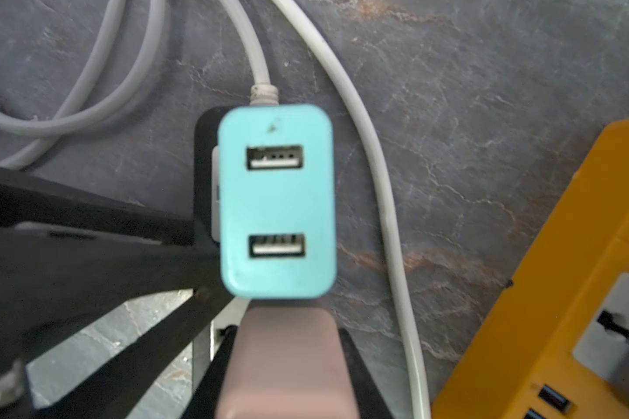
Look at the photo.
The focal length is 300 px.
Q1. Width across the teal plug, please.
1. 2.5 cm
2. 1.2 cm
A1. 1

Q2. How far does the teal plug lie from the point of view of this shot?
1. 13.3 cm
2. 6.5 cm
A2. 2

